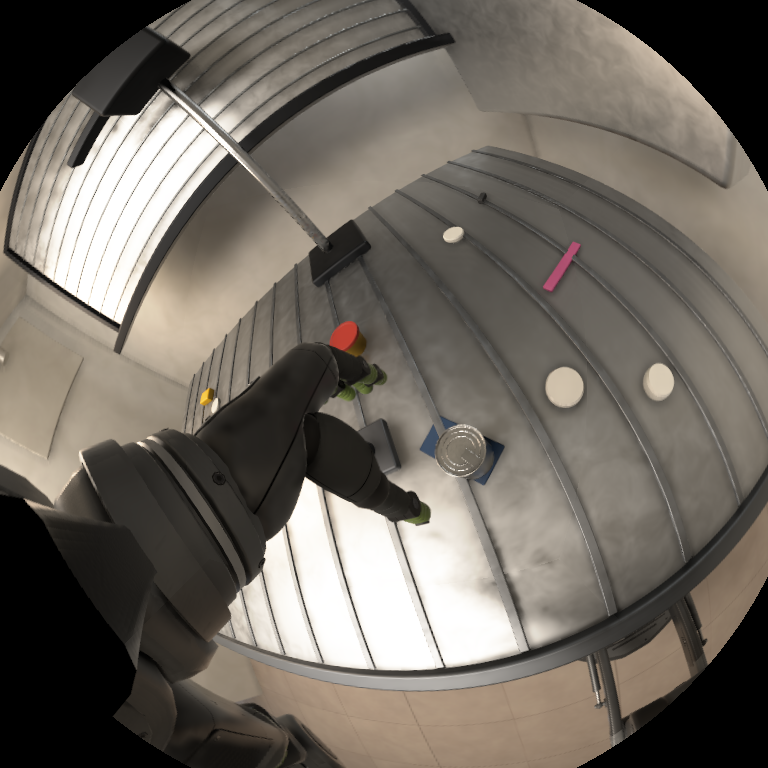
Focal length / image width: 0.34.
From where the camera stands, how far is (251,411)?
0.08m

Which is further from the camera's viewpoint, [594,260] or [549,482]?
[594,260]

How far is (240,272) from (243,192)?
23.64 inches

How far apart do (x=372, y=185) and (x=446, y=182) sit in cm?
88.0

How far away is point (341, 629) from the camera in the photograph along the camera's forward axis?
349mm

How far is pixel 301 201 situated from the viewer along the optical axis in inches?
51.79

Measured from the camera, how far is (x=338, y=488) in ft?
0.34

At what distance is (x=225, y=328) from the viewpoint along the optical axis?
6.171 ft

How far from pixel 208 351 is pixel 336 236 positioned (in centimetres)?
182.2

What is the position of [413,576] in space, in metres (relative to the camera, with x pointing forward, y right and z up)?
(0.344, 0.049, -0.318)

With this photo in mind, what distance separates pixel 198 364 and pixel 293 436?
2650mm

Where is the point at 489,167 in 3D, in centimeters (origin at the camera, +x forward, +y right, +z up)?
(67.6, 39.7, 81.5)

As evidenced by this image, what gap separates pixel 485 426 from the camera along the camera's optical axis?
394mm

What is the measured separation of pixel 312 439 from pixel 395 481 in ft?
1.24

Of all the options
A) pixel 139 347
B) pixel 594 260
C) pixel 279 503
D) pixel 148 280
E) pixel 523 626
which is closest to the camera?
pixel 279 503

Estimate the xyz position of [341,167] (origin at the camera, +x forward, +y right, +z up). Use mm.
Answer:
(1201, -265, 1347)

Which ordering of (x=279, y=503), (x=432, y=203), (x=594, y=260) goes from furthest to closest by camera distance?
(x=432, y=203)
(x=594, y=260)
(x=279, y=503)

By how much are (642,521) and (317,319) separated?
90.4 centimetres

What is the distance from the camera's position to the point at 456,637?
260 millimetres

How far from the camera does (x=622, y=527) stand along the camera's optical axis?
0.21 metres

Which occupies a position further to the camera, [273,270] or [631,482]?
[273,270]

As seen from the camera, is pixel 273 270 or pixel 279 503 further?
pixel 273 270

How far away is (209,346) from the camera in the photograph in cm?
195.3
